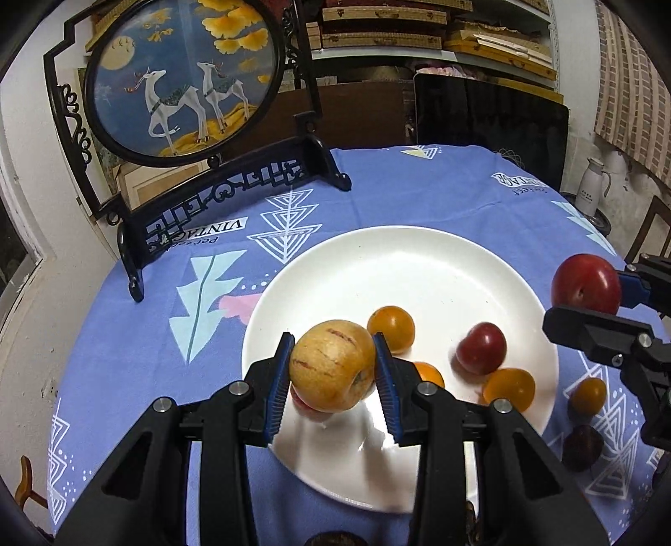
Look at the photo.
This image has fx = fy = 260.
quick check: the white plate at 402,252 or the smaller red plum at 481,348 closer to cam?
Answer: The smaller red plum.
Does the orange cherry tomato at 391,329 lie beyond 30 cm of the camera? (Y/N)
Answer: N.
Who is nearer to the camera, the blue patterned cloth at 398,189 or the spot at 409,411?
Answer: The spot at 409,411.
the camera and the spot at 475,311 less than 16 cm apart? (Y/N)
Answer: N.
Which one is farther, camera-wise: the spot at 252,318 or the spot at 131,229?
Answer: The spot at 131,229.
